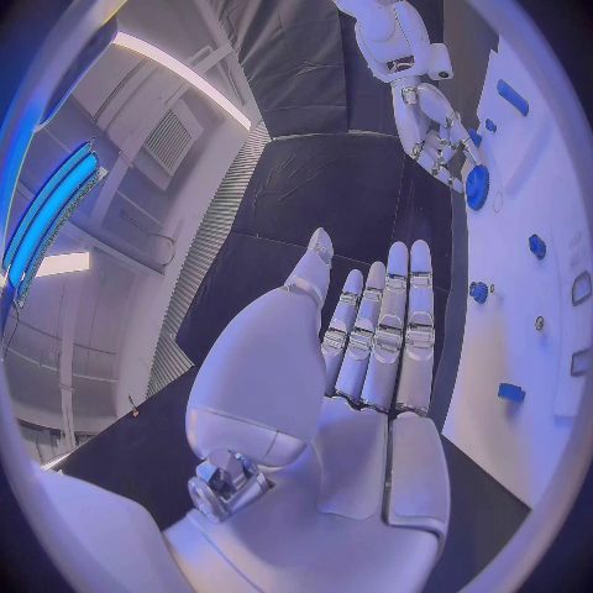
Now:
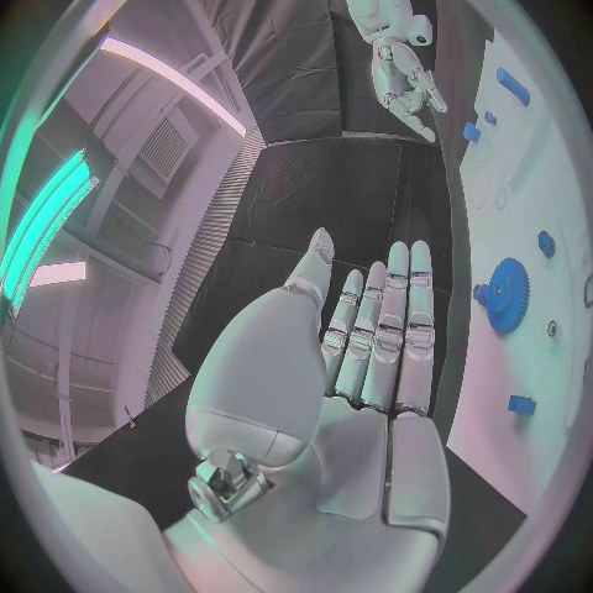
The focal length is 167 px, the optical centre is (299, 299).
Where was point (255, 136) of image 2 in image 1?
[259, 130]
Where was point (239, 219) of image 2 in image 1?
[242, 212]
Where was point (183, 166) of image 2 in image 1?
[187, 158]
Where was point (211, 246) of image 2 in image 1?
[216, 238]
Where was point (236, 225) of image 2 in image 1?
[240, 218]
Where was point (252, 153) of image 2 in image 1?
[257, 147]
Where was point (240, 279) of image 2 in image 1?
[244, 272]
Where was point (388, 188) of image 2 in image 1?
[392, 186]
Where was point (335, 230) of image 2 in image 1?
[338, 227]
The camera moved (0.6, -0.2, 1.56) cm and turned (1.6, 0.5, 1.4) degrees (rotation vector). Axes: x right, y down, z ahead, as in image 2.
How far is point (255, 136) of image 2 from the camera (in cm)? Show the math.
Same point in image 1: (259, 130)
Lens distortion: too large to triangulate
Depth ≈ 147.2 cm
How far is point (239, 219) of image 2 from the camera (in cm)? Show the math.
Same point in image 1: (242, 212)
Lens distortion: too large to triangulate
Depth ≈ 105.2 cm
